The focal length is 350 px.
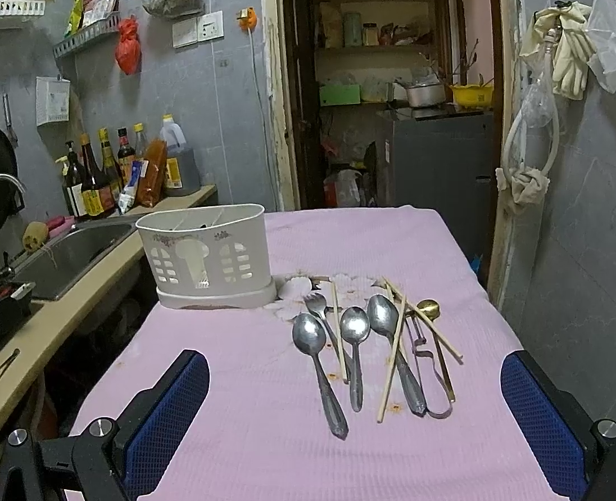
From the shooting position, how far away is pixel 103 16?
761 mm

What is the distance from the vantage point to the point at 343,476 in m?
0.232

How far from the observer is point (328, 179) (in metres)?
1.981

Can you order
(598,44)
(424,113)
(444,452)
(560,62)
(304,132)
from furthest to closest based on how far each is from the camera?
(304,132), (424,113), (560,62), (598,44), (444,452)

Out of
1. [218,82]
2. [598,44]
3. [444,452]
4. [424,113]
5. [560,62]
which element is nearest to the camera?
[444,452]

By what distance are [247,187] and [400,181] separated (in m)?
0.640

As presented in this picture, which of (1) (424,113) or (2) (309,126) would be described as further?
(2) (309,126)

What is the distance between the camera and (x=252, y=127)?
989 millimetres

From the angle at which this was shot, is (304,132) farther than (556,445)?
Yes

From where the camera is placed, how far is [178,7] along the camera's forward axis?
771 mm

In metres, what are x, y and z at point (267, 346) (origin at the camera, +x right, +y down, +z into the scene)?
(-0.049, 0.111, 0.392)

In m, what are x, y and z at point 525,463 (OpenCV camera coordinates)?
(0.171, 0.176, 0.201)

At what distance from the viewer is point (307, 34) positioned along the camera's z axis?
158.3 cm

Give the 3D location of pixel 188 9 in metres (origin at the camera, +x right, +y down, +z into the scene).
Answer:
(-0.379, -0.702, 0.796)

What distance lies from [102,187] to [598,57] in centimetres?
133.9

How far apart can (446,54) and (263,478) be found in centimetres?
223.8

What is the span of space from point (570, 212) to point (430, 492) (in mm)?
898

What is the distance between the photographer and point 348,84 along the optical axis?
2.035 metres

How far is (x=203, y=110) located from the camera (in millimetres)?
976

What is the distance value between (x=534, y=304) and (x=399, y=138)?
813 mm

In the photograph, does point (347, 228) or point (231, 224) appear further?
point (347, 228)

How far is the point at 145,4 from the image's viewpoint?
2.453 ft

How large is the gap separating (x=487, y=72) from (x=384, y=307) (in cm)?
153.4
